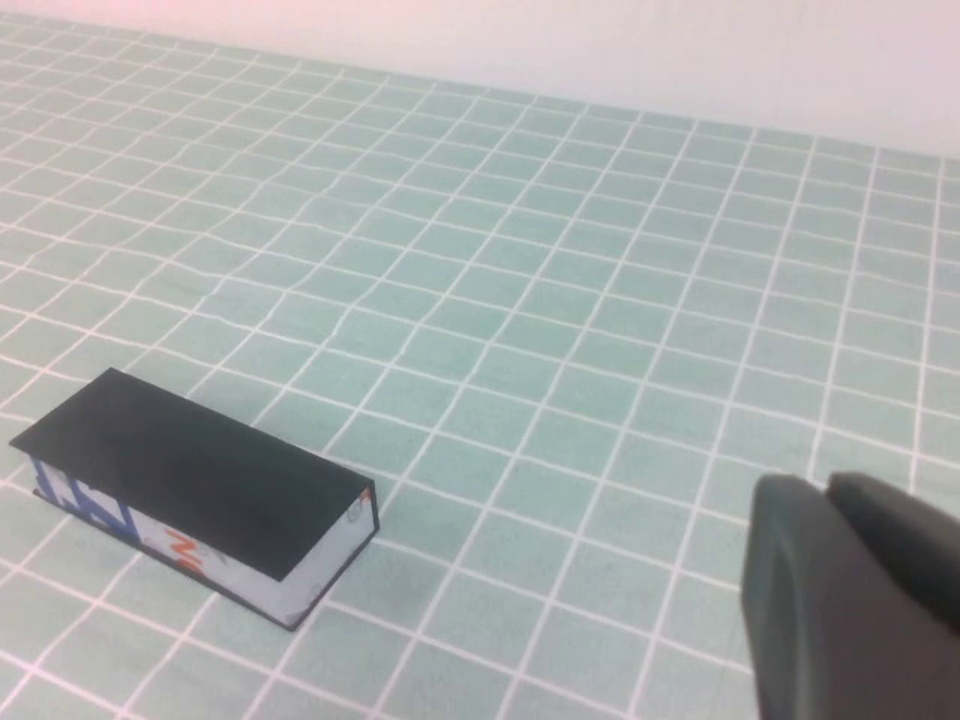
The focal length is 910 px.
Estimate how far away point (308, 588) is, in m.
0.409
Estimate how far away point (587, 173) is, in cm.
70.8
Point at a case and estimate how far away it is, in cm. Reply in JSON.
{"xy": [195, 494], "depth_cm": 41.6}
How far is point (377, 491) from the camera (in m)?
0.473
